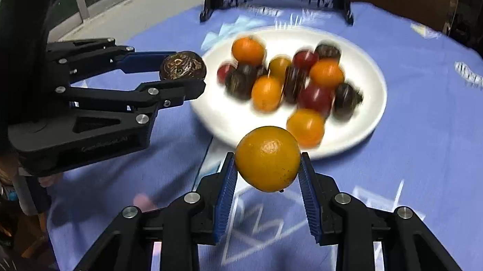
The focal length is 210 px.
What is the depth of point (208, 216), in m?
0.069
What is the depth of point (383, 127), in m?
0.237
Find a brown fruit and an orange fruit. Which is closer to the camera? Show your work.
Brown fruit: at (183, 70), depth ≈ 15.2 cm
Orange fruit: at (267, 159), depth ≈ 10.2 cm
Depths: 10.2 < 15.2
Answer: orange fruit
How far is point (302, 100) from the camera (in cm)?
22.9
